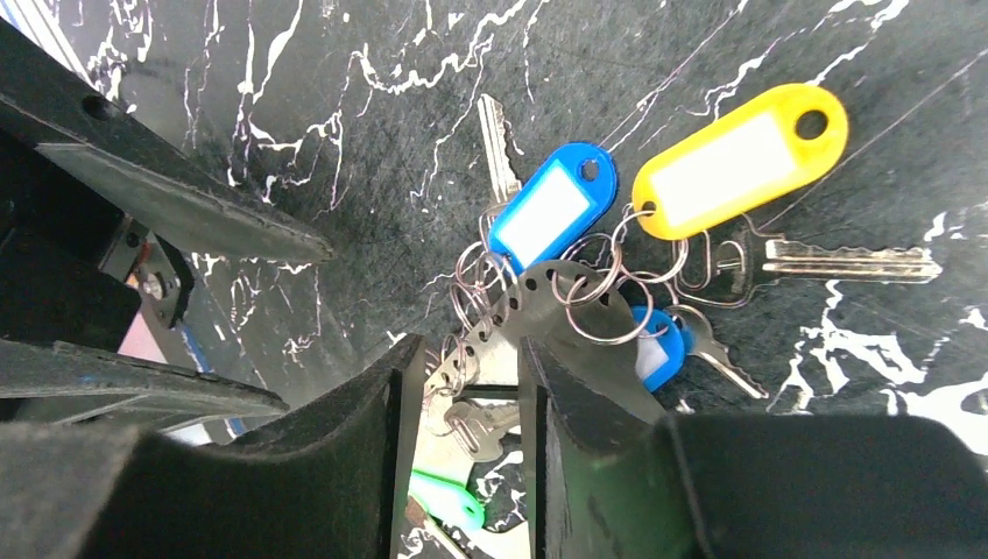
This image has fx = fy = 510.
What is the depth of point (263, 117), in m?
0.23
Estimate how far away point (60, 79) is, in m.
0.15
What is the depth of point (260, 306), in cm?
27.9
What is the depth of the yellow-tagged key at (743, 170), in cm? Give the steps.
Actual span ≈ 2.1 cm
Opposite edges: (718, 119), (760, 203)
Span in pixels = √((760 − 718)² + (203 − 119)²) = 94 px
Distance from the camera = focal length × actual span ÷ span in pixels = 510 × 2.1 ÷ 94 = 11.4 cm
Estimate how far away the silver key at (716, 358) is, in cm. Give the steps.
Actual span ≈ 2.8 cm
Opposite edges: (672, 305), (743, 390)
Span in pixels = √((743 − 672)² + (390 − 305)²) = 111 px
Distance from the camera = focal length × actual span ÷ span in pixels = 510 × 2.8 ÷ 111 = 12.9 cm
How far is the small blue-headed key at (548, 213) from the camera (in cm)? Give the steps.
Actual span ≈ 4.3 cm
Opposite edges: (508, 254), (608, 153)
Span in pixels = √((608 − 508)² + (254 − 153)²) = 142 px
Distance from the camera = focal length × actual span ÷ span in pixels = 510 × 4.3 ÷ 142 = 15.4 cm
